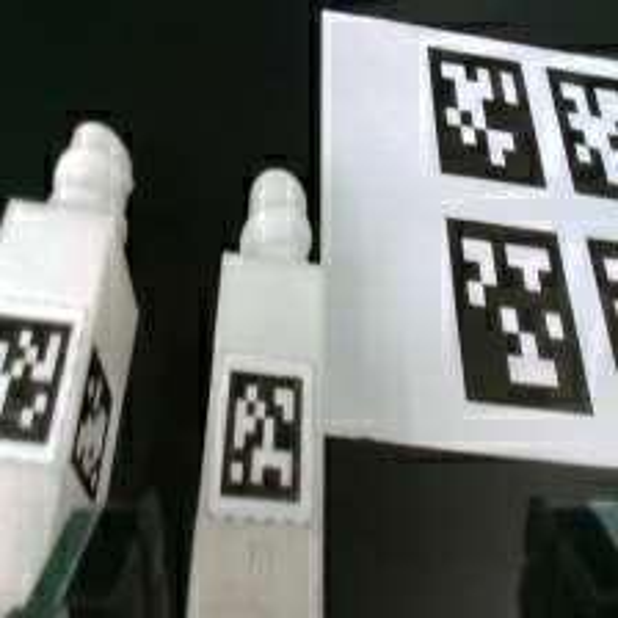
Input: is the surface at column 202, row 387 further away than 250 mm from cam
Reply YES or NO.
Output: NO
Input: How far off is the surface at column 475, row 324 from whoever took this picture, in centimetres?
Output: Around 16.6 cm
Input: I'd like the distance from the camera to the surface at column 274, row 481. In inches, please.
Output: Around 4.2 in
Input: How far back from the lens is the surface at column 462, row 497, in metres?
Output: Around 0.143 m
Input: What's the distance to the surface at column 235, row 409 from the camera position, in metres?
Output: Around 0.112 m
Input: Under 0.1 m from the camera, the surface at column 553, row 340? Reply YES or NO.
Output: NO
